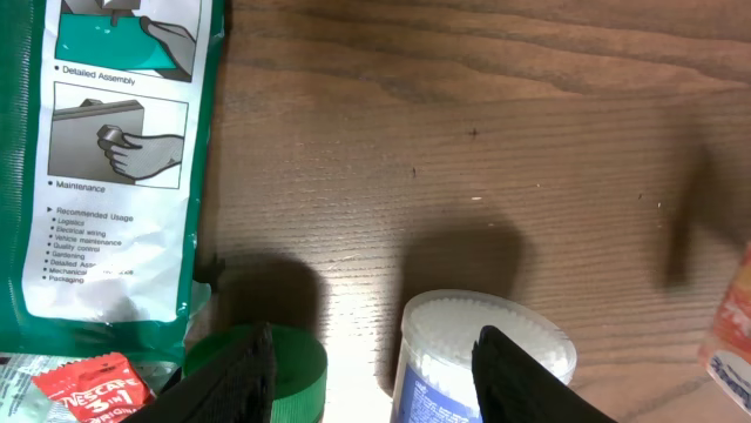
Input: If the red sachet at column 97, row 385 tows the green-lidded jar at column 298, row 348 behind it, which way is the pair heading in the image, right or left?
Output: Left
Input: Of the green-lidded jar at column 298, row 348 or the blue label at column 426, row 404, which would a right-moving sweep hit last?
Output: The blue label
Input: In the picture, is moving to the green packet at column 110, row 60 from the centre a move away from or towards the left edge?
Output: Towards
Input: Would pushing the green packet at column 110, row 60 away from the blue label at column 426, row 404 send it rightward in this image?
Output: No
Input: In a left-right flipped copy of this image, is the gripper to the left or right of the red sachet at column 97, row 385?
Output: Left
